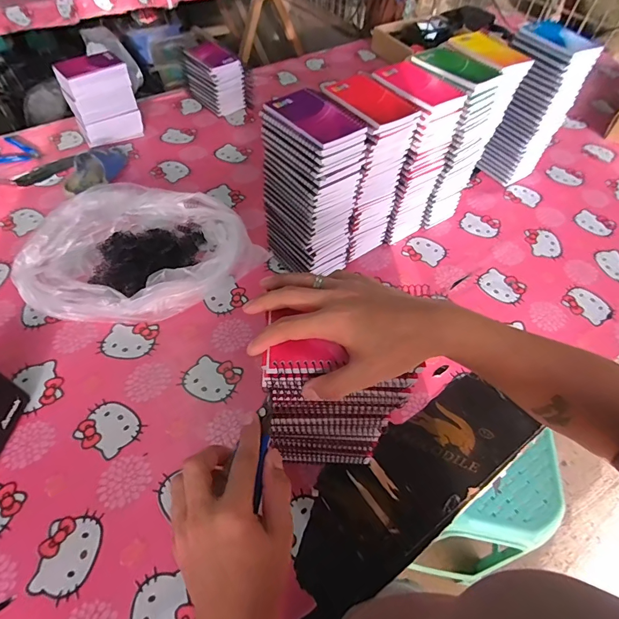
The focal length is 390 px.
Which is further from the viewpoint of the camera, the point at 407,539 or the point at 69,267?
the point at 69,267

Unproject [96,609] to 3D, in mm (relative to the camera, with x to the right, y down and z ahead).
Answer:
(-245, 346, 454)

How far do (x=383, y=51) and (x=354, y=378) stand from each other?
1419 mm

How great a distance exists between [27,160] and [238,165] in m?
0.514

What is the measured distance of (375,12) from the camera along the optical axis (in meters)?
2.098

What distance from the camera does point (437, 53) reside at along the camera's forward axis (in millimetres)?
686

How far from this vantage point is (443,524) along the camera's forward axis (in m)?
0.522

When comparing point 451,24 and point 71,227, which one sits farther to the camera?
point 451,24

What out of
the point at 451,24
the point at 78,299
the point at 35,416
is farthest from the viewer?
the point at 451,24

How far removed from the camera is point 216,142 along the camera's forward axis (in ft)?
3.393

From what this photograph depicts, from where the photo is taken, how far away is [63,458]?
0.549 meters

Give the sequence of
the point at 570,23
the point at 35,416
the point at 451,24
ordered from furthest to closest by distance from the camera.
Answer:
1. the point at 570,23
2. the point at 451,24
3. the point at 35,416

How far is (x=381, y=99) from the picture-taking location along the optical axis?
60.1 centimetres

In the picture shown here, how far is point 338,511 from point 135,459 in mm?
290

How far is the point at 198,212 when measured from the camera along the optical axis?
809 millimetres

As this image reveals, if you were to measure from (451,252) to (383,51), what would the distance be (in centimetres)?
93.1

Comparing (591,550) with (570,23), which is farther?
(570,23)

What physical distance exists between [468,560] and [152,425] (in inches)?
47.38

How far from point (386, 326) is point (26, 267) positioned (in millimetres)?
680

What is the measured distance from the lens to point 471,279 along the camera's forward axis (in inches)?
30.57

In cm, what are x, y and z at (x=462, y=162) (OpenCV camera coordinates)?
(29.6, -28.4, 76.3)

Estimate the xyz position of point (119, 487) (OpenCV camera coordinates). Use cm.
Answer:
(-25.5, 24.0, 52.9)

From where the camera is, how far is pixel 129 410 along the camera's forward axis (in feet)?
1.945
